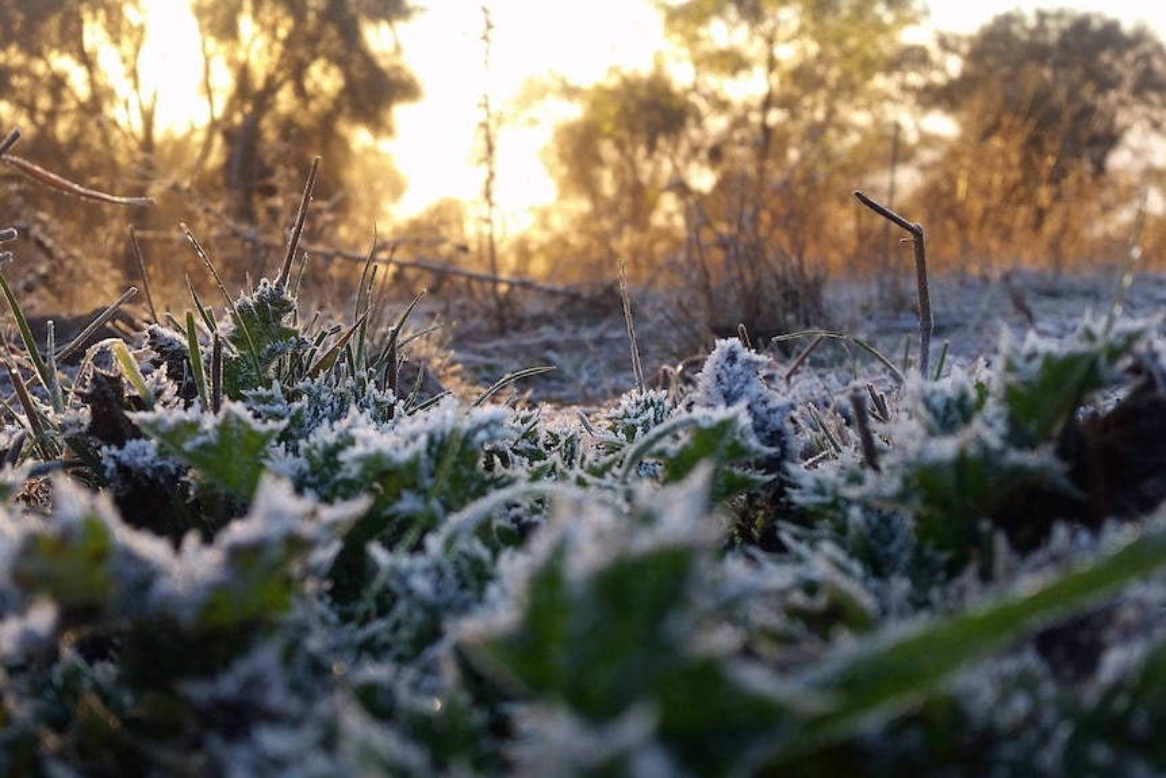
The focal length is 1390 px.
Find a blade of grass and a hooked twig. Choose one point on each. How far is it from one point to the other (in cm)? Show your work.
Blade of grass: at (227, 301), depth ≈ 39.1 cm
Hooked twig: at (917, 276), depth ≈ 36.2 cm
Difference in the image plane ≈ 18.8 cm
Depth difference = 39.1 - 36.2 = 2.9 cm
Total distance = √(difference in the image plane² + depth difference²) = √(18.8² + 2.9²) = 19.0 cm
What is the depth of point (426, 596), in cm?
26.4
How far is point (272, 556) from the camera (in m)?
0.235
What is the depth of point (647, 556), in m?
0.215
